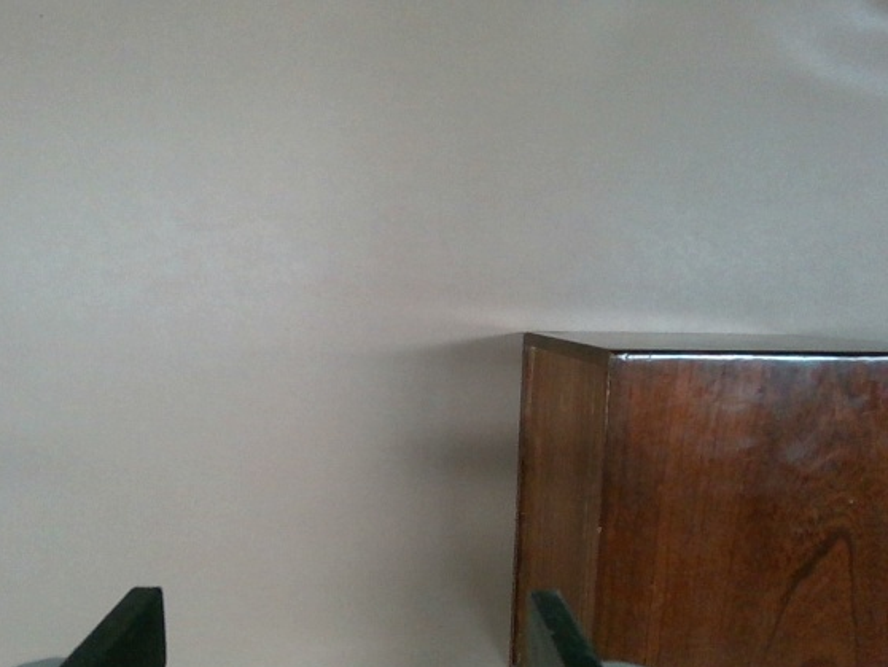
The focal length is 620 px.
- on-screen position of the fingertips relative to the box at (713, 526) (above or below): below
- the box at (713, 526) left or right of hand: right
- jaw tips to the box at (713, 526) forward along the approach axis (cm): 22.4
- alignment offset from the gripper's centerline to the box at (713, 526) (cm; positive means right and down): [22.1, 4.5]
